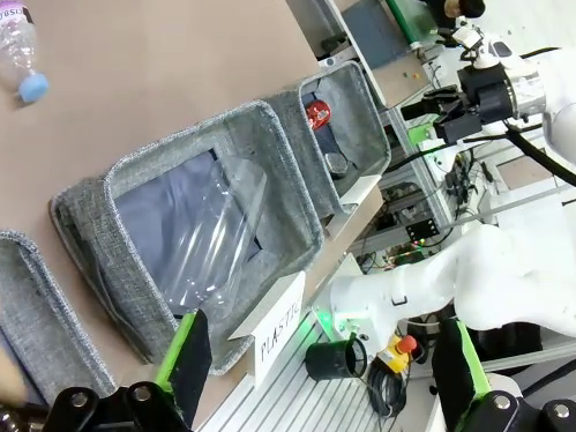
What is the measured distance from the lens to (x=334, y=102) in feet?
2.78

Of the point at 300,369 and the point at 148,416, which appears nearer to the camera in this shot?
the point at 148,416

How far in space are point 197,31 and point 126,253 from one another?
452mm

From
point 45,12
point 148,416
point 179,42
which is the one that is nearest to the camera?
point 148,416

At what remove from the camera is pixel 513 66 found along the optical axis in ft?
1.72

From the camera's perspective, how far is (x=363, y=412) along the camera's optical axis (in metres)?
0.93

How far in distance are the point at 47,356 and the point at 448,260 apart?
2.365 ft

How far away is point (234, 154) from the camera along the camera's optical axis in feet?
1.88

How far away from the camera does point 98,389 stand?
0.31m

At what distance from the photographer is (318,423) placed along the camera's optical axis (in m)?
0.80

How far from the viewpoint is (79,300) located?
0.38 meters

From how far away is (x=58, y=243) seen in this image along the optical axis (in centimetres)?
38.1

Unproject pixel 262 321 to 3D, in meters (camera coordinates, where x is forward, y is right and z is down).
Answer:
(0.457, -0.029, 0.118)

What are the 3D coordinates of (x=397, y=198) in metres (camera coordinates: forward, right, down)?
(1.998, 0.535, -0.089)

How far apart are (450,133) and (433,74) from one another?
227.1cm

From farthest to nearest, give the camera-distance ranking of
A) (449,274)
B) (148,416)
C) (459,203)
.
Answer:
(459,203)
(449,274)
(148,416)

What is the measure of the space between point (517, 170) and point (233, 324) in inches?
88.30

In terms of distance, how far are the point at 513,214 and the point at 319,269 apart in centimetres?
192.7

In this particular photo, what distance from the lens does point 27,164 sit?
1.224ft

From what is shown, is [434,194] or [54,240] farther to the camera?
[434,194]

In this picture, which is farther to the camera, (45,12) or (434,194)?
(434,194)

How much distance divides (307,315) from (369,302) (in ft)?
0.45

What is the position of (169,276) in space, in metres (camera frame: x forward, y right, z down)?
(0.465, -0.137, 0.069)
